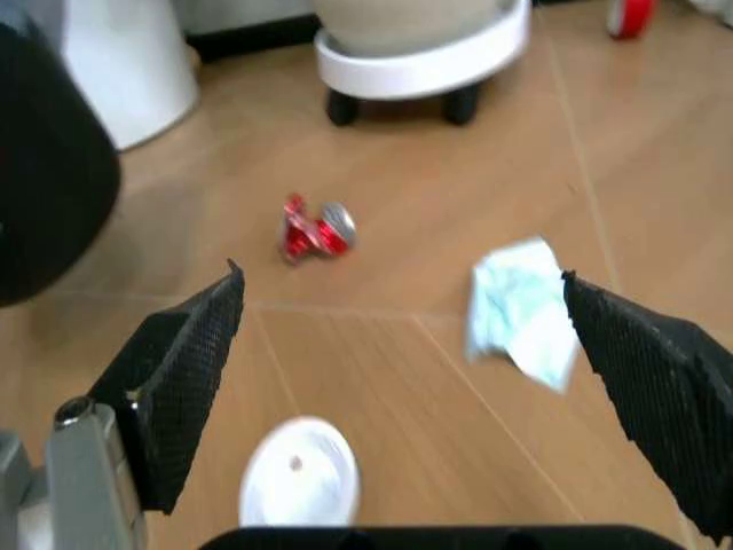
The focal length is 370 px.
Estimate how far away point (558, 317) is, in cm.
36.1
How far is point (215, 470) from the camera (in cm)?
34.3
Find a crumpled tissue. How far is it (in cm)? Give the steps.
Pixel: (521, 311)
Edge pixels: (518, 367), (535, 239)
Size in pixels = sqrt((535 - 518)^2 + (367 - 239)^2) = 129 px
Physical size ≈ 13.3 cm
Distance = focal length * physical size / size in pixels = 370 * 13.3 / 129 = 38.1 cm
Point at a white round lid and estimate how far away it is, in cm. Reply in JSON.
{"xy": [301, 487], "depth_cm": 30.9}
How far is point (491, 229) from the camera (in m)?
0.468
